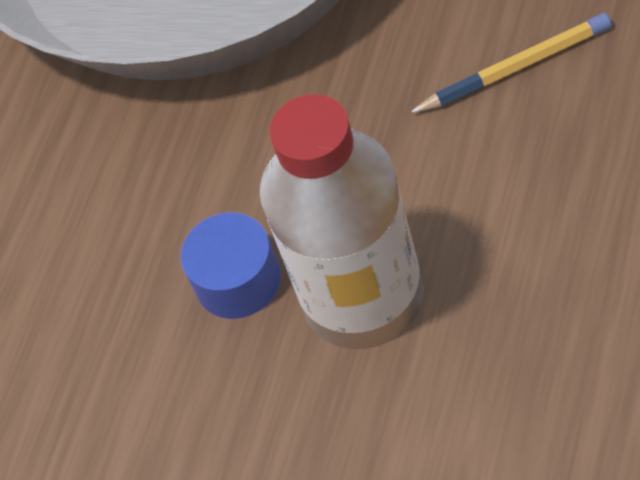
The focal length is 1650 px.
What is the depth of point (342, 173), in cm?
62.3
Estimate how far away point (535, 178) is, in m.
0.738
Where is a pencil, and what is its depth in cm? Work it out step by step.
Position in the image: (517, 62)
Opposite edges: (412, 110), (610, 19)
Size in the image = √((610 - 412)² + (110 - 19)²) = 218 px
True size ≈ 10.2 cm
Distance = focal length × true size / size in the image = 1650 × 10.2 / 218 = 77.2 cm
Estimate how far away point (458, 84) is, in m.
0.764
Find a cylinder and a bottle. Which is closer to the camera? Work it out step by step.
Cylinder: pixel (231, 265), depth ≈ 71.2 cm
Bottle: pixel (340, 225), depth ≈ 63.1 cm
Depths: 63.1 < 71.2
Closer to the camera: bottle
